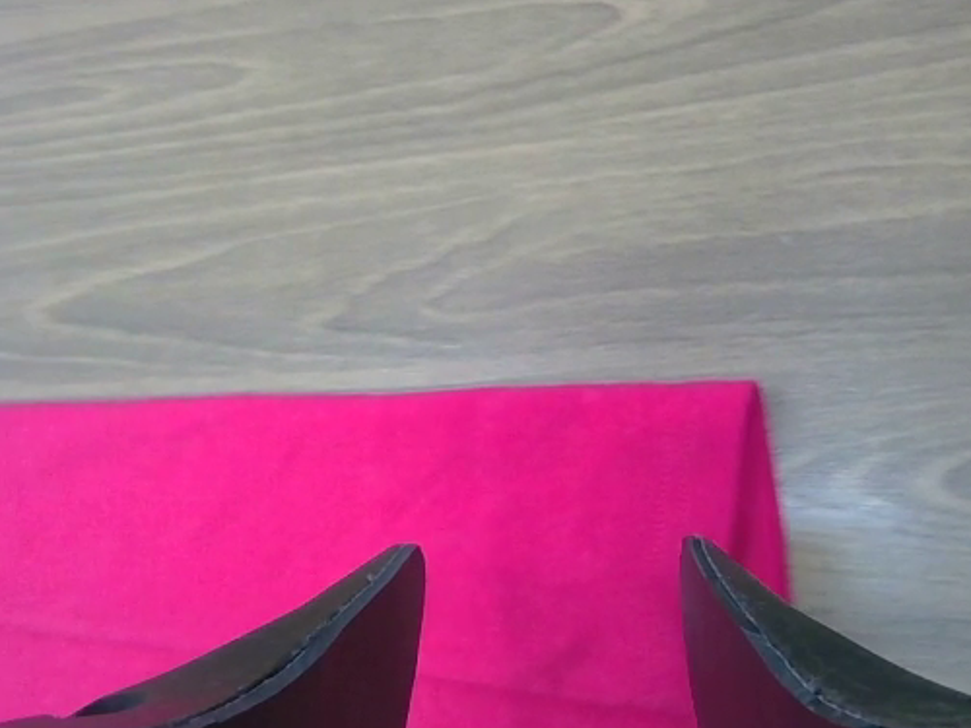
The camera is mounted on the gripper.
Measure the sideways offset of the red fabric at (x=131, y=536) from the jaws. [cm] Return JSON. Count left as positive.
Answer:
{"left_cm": 15}
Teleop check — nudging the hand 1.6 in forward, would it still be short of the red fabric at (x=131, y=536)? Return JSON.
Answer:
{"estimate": true}
